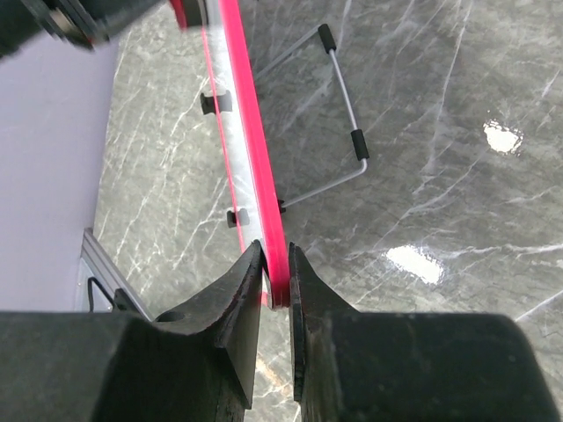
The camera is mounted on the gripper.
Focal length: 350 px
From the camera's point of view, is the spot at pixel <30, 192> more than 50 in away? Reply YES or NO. NO
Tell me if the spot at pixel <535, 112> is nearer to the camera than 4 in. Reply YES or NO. NO
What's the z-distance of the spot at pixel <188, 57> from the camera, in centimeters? The depth is 47.8 cm.
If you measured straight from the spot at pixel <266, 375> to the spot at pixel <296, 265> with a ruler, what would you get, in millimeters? Approximately 352 mm.
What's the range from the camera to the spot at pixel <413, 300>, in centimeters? I'd say 29.1 cm.
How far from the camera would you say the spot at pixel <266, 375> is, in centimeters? Around 41.4 cm.
